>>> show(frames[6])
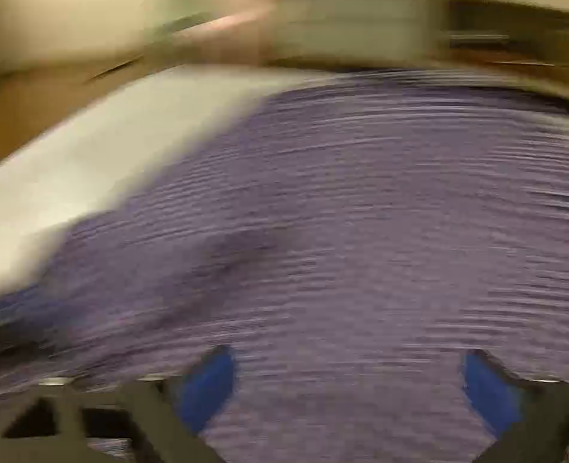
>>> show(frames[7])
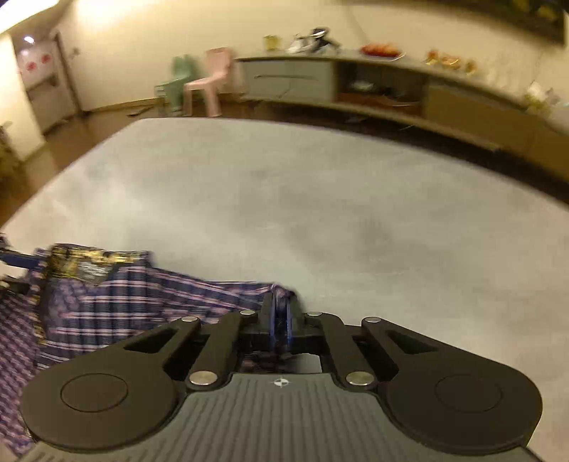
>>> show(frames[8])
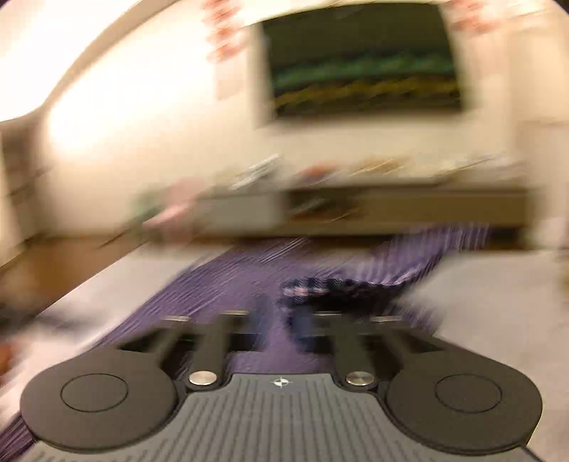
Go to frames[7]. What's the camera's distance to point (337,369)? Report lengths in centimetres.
The estimated depth of point (337,369) from the camera is 6.0 cm.

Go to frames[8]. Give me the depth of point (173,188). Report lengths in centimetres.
Seen from the camera, point (173,188) lies at a depth of 185.9 cm.

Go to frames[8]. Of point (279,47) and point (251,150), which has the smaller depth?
Depth-wise, of point (279,47) and point (251,150), the nearer is point (279,47).

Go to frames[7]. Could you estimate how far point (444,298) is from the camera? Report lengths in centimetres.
The picture puts point (444,298) at a depth of 19.1 cm.

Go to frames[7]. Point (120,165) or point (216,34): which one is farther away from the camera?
Given point (120,165) and point (216,34), the farther one from the lens is point (216,34).

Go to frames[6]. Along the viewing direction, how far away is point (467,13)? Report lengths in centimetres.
The distance between the lens and point (467,13) is 148.3 cm.

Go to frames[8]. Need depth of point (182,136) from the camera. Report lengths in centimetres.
Measured from the camera, point (182,136) is 171.5 cm away.

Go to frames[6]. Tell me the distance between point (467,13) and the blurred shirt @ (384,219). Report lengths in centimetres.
The straight-line distance between point (467,13) and the blurred shirt @ (384,219) is 156.4 cm.

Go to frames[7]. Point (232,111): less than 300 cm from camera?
Yep

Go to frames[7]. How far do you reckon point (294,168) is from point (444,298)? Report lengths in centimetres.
Measured point to point, point (294,168) and point (444,298) are 24.0 cm apart.

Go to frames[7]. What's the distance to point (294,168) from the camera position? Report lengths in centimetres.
The picture puts point (294,168) at a depth of 34.1 cm.

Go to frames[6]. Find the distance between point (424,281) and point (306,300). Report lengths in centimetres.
Point (424,281) and point (306,300) are 7.6 cm apart.

